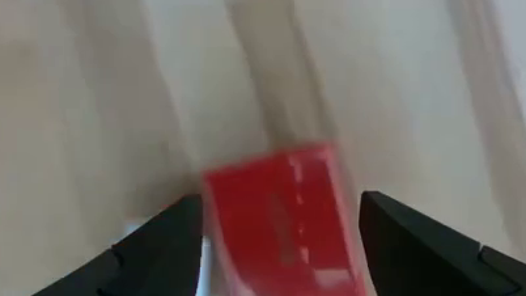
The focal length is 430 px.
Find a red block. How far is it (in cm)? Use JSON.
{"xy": [274, 197], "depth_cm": 13.6}
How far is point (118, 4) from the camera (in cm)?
15.7
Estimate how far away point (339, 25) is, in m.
0.161
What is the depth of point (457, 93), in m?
0.164
